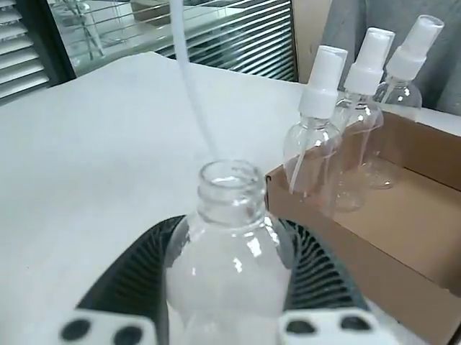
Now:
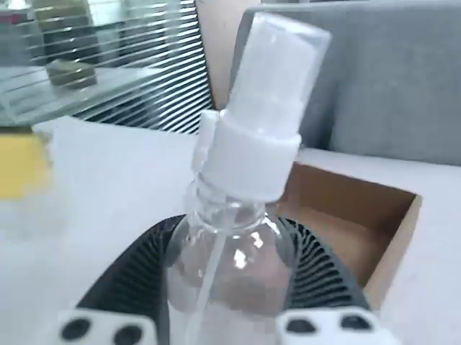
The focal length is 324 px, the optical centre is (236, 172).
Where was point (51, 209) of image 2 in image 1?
[137, 142]
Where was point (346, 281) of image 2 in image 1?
on the gripper
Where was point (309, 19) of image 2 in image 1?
out of view
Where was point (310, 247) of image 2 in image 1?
on the gripper
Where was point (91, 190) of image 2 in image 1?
[173, 128]
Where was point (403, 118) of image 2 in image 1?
out of view
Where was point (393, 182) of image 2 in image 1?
out of view
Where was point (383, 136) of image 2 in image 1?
out of view
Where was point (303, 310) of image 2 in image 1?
on the gripper
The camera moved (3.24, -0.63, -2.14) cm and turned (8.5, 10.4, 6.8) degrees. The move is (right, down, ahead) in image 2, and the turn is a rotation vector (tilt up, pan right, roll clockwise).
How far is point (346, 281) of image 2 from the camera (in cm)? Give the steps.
Same point in image 1: it moves with the camera, so can't triangulate
Depth by eye ≈ 8.8 cm
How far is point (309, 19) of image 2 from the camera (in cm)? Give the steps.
Same point in image 1: out of view, so can't triangulate
Depth by eye ≈ 45.8 cm
